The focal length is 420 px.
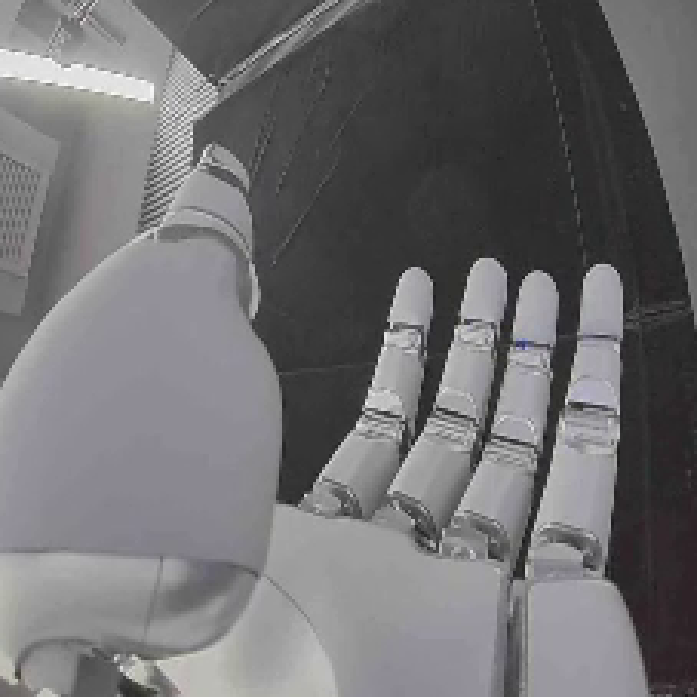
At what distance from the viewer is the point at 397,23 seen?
2.616ft

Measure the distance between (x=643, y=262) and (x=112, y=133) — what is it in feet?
7.318

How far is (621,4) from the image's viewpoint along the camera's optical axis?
37.0 centimetres

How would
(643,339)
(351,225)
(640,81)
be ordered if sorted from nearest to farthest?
(640,81), (643,339), (351,225)

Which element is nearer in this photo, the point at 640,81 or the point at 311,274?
the point at 640,81

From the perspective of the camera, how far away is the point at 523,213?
0.715 metres

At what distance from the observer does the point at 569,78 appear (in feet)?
2.257

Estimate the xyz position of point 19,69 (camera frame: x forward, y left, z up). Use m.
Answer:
(1.081, 1.202, 0.804)

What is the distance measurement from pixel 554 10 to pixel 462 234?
43.6cm

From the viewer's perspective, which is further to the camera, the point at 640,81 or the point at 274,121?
the point at 274,121

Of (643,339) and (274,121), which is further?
(274,121)

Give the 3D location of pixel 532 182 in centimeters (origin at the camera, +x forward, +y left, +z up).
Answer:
(71.1, -34.3, 23.0)

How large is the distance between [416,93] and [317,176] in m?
0.246

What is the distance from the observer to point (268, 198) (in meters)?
0.871

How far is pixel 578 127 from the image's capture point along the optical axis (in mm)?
684

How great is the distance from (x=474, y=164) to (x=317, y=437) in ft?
1.679

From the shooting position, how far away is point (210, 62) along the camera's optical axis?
1253 mm

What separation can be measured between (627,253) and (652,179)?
0.122 m

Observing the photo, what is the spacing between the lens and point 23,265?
1694mm

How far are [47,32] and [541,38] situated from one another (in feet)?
8.221

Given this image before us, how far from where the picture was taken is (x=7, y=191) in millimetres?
1582

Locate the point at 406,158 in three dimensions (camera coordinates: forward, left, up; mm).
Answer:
(783, -120, 293)

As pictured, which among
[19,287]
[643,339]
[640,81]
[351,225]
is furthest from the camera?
[19,287]
